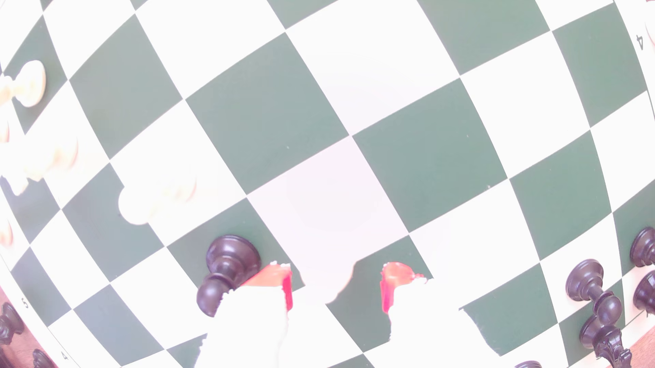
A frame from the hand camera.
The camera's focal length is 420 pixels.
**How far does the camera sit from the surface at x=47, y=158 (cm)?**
10.7 cm.

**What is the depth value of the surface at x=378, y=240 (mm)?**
134 mm or so.

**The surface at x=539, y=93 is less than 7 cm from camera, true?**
No

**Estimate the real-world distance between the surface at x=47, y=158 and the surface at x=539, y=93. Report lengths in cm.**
Best guess: 16.4 cm.

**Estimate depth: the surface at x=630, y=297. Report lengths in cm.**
14.6 cm from the camera.

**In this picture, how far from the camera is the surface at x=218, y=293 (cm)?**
Roughly 11.2 cm from the viewpoint.

